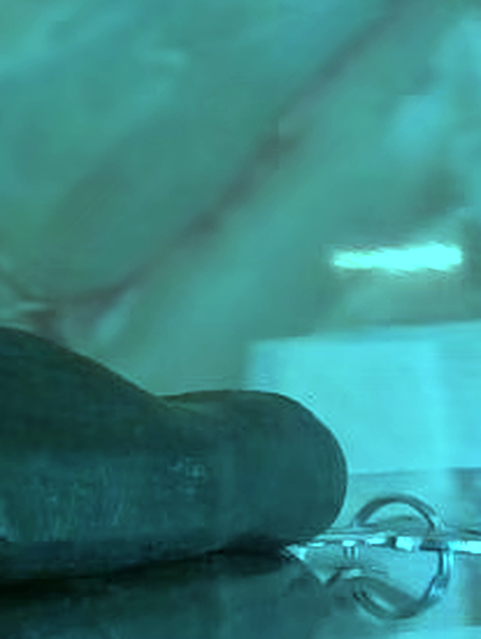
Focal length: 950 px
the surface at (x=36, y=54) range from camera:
288 mm
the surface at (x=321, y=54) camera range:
251 mm
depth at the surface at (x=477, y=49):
235 mm
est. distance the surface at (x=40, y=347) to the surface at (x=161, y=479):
13 mm
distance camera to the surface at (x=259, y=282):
219 mm
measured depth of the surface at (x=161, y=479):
66 mm
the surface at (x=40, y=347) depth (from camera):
68 mm
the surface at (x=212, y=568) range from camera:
75 mm
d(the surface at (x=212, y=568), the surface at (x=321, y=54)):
197 mm
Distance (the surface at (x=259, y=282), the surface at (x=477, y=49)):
79 mm
